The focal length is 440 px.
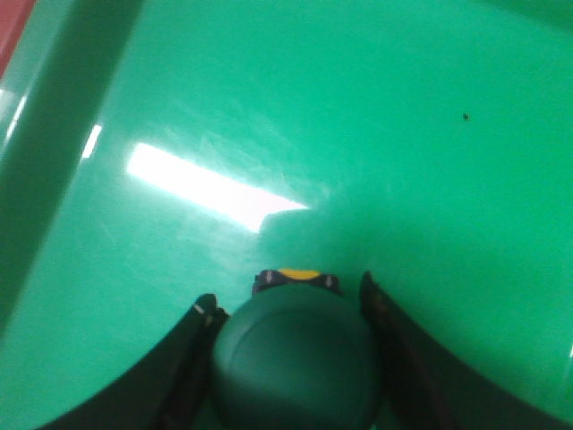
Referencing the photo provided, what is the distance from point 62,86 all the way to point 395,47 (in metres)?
0.123

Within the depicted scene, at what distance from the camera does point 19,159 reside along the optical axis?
0.500 feet

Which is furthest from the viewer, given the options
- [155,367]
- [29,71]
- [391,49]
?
[391,49]

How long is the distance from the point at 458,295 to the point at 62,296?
147mm

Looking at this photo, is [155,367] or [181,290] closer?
[155,367]

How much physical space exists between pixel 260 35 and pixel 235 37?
10 mm

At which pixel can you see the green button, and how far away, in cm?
(296, 358), 8.6 cm

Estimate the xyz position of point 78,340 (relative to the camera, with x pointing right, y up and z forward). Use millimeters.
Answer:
(-77, -51, 166)

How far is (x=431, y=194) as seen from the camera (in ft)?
0.543

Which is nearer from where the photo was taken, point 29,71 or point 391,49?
point 29,71

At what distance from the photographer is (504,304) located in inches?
6.39

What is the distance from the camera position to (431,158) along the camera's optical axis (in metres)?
0.167

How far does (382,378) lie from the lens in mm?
90

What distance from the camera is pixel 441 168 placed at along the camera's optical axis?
0.166m

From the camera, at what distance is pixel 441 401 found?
67 mm

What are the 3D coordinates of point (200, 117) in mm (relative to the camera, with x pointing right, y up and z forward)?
(-32, 34, 171)

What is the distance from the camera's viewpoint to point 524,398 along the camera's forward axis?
0.160 metres

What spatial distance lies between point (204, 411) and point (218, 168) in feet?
0.317
